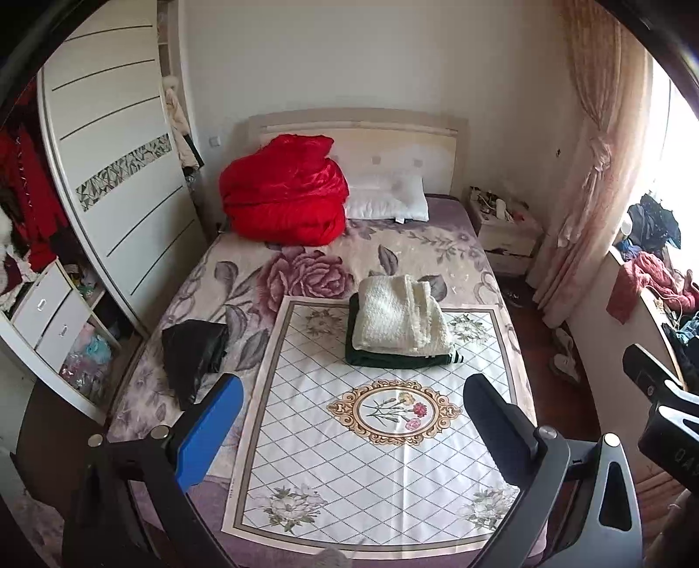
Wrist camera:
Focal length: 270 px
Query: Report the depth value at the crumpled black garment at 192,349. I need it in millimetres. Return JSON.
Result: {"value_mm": 784}
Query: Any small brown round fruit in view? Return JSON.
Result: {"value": false}
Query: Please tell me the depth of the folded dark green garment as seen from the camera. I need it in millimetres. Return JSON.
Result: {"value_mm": 796}
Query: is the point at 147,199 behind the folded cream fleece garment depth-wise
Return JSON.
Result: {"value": true}
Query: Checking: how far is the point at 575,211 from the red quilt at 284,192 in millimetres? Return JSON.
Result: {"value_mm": 1487}
